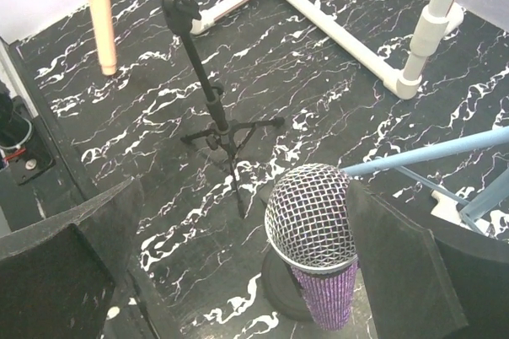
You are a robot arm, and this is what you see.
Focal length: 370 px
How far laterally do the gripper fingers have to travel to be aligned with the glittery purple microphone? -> Best guess: 2.8 cm right.
